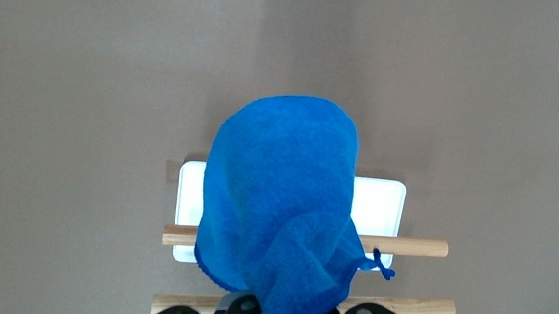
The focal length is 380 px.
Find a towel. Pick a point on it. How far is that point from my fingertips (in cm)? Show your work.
Where the fingertips would meet: at (284, 274), depth ≈ 16.4 cm
Towel: at (278, 239), depth ≈ 13.5 cm
Forward = object depth − fingertip depth = 13.5 − 16.4 = -2.9 cm
Right of the fingertips ≈ 0.0 cm
Down from the fingertips ≈ -2.3 cm
Distance = √(forward² + right² + down²) = √((-2.9)² + 0.0² + (-2.3)²) = 3.7 cm
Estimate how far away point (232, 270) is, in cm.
15.8
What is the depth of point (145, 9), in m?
0.347
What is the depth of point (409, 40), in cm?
39.7
